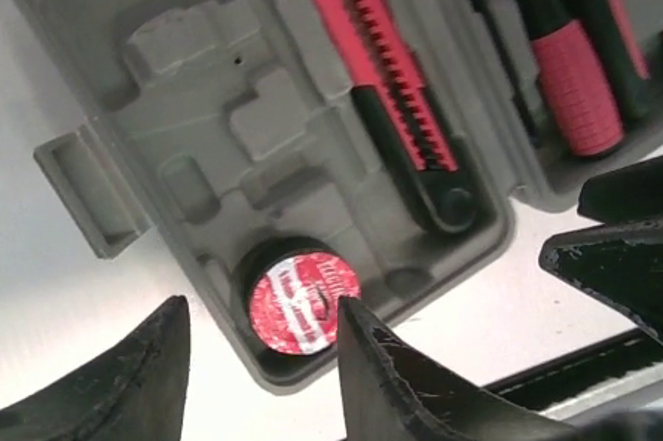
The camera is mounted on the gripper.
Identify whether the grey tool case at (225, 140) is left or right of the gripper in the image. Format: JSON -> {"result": "left"}
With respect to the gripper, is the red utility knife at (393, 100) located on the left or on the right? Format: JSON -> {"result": "right"}
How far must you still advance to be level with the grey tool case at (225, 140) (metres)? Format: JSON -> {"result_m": 0.081}
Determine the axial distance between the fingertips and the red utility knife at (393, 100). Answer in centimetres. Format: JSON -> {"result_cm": 9.7}
